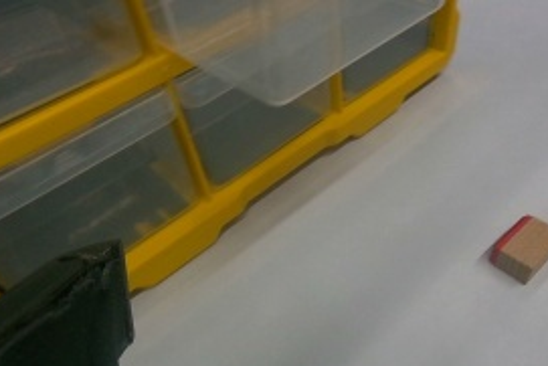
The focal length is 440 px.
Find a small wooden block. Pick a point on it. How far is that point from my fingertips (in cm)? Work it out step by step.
Where the fingertips would meet: pixel (342, 272), depth ≈ 11.4 cm
Small wooden block: pixel (526, 247), depth ≈ 24.4 cm
Forward = object depth - fingertip depth = 24.4 - 11.4 = 13.0 cm
Right of the fingertips ≈ 11.4 cm
Down from the fingertips ≈ -0.5 cm
Distance = √(forward² + right² + down²) = √(13.0² + 11.4² + (-0.5)²) = 17.3 cm
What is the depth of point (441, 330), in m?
0.234
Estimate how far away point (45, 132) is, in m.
0.185
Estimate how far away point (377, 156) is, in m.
0.331
